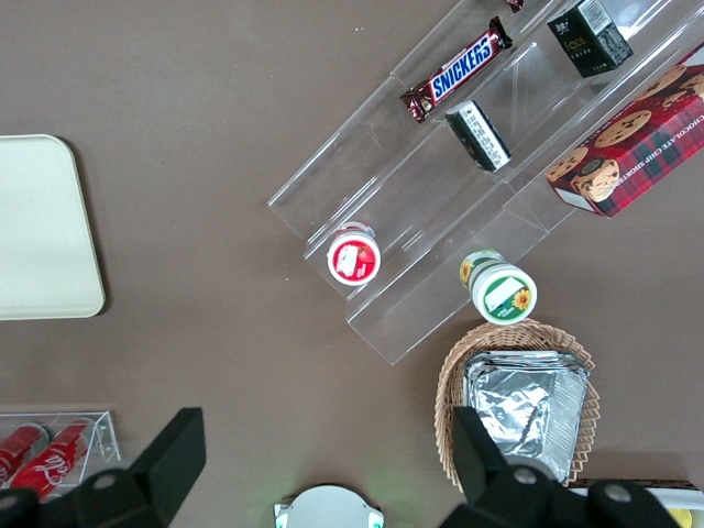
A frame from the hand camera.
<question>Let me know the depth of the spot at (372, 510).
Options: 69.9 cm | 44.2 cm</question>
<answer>69.9 cm</answer>
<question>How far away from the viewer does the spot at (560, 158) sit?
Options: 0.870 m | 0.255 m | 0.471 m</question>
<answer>0.471 m</answer>
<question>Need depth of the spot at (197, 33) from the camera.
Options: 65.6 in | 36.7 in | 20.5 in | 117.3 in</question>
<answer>20.5 in</answer>
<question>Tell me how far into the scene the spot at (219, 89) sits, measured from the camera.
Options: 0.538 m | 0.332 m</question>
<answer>0.538 m</answer>
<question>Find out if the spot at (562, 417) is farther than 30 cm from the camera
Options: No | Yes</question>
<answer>Yes</answer>
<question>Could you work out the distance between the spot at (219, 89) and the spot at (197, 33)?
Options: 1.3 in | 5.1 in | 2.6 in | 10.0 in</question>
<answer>2.6 in</answer>
